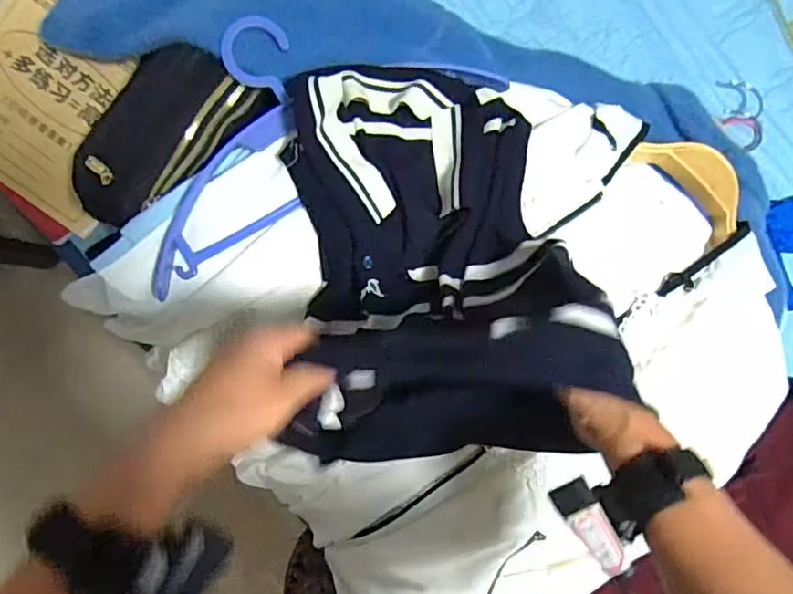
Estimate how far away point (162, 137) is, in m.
0.536
